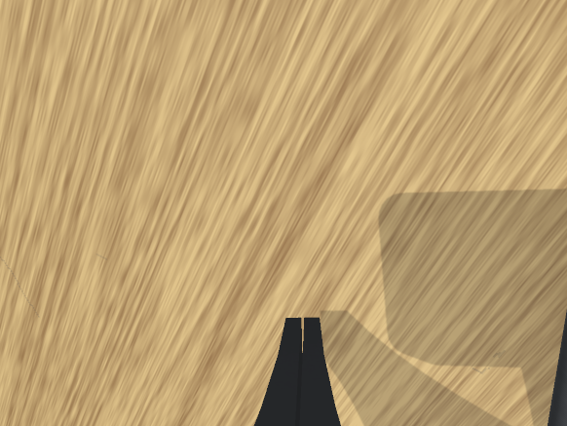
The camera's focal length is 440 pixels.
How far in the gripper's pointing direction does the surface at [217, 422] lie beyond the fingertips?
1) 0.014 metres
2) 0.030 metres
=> 2
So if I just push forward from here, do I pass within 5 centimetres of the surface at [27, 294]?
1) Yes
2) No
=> 2
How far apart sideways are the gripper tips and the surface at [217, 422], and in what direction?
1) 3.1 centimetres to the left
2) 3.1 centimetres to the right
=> 1
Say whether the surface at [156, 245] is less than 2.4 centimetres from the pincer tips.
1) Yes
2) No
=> 2
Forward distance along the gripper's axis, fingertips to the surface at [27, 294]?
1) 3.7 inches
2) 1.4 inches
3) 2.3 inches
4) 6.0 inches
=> 2
